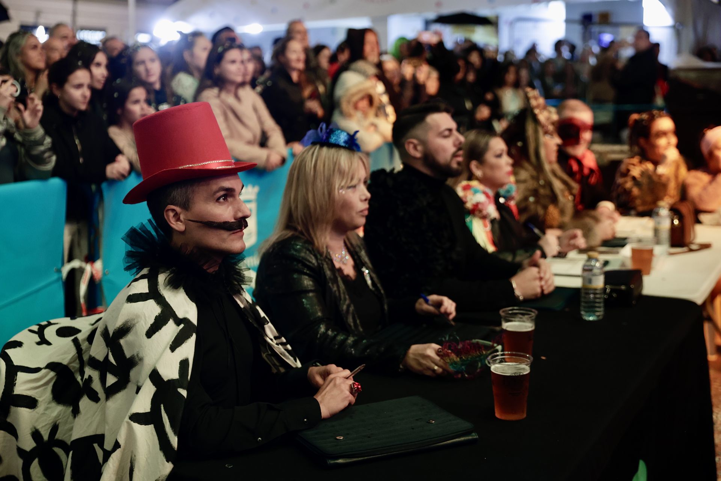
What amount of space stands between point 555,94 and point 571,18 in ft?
21.2

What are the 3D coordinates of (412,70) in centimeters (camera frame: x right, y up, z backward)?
(48, 159, -673)

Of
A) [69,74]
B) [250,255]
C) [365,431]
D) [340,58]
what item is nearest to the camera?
[365,431]

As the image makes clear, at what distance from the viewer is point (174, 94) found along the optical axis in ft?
14.7

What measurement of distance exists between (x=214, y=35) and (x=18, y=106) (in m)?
1.58

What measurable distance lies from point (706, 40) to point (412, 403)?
9696 millimetres

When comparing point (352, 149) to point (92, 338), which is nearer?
point (92, 338)

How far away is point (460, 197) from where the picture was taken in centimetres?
372

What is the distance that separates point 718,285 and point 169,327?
3719mm

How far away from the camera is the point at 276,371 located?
2.01m

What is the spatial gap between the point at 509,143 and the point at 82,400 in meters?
3.46

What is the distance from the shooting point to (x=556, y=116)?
5.02 metres

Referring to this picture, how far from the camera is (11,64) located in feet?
12.0

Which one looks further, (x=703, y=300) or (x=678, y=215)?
(x=678, y=215)

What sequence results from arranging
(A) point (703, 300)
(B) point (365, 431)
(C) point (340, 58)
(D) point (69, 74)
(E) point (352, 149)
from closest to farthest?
1. (B) point (365, 431)
2. (E) point (352, 149)
3. (A) point (703, 300)
4. (D) point (69, 74)
5. (C) point (340, 58)

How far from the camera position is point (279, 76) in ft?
17.2

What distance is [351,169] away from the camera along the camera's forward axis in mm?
2477

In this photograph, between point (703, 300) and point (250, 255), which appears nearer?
point (703, 300)

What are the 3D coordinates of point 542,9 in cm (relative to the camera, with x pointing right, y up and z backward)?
(406, 514, -1599)

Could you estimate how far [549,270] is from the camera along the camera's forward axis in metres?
2.96

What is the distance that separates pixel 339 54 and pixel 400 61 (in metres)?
1.14

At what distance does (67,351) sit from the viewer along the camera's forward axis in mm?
1743

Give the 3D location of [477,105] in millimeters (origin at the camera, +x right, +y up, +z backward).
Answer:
(1252, 1446, -7707)
